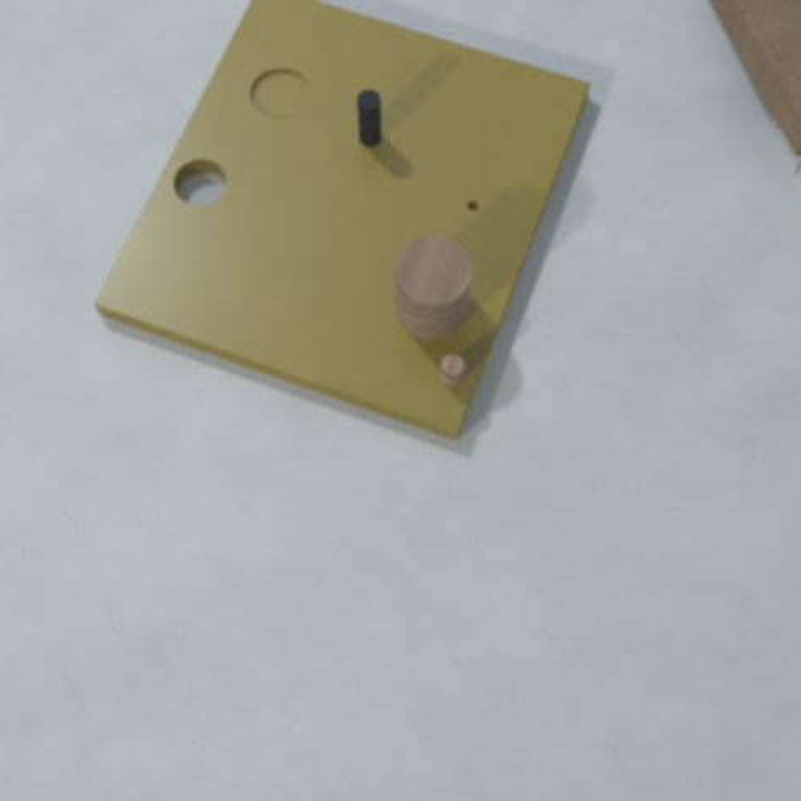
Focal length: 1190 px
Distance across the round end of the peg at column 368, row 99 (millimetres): 11
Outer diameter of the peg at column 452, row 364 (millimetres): 10
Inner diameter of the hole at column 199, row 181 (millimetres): 26
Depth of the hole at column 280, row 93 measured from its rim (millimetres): 3
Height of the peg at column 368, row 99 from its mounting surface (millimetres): 32
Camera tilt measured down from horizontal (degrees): 69
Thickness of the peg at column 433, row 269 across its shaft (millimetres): 34
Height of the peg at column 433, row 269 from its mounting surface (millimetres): 36
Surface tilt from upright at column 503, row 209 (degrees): 90
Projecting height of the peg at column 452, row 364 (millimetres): 14
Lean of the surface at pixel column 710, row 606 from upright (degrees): 90
